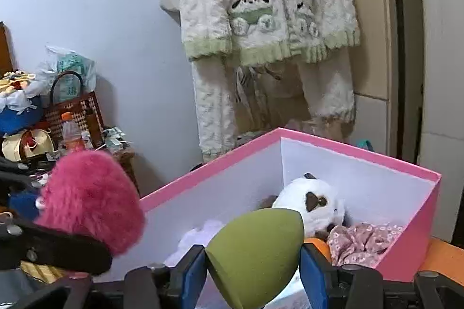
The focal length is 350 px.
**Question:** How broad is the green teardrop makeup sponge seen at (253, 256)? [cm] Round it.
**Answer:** 5

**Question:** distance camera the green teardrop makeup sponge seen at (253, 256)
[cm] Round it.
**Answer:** 14

